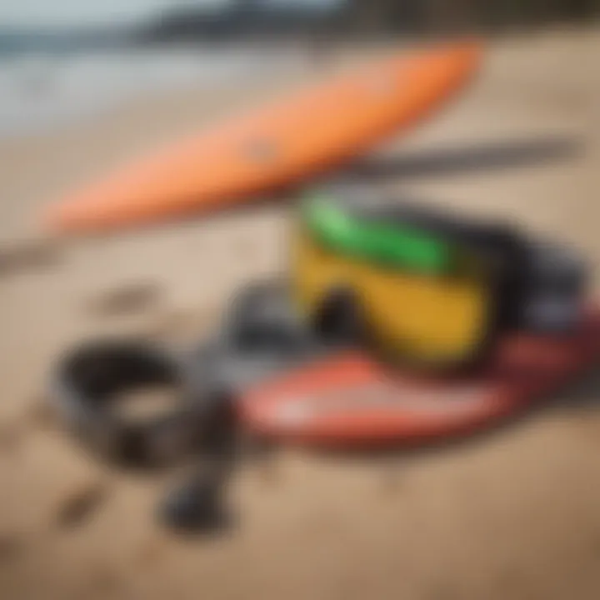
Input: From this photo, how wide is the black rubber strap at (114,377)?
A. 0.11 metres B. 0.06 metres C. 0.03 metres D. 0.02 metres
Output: A
